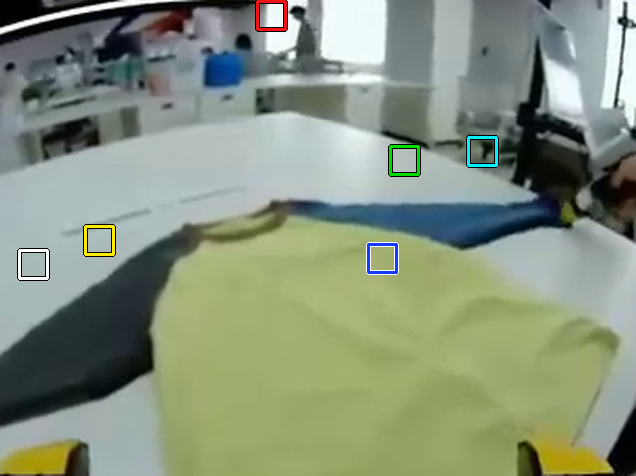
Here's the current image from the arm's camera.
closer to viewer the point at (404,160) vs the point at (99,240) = point at (99,240)
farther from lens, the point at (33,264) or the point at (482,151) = point at (482,151)
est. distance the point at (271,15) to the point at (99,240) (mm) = 6605
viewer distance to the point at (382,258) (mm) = 396
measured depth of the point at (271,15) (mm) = 5791
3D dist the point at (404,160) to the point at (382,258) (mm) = 418
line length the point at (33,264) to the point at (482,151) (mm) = 3501
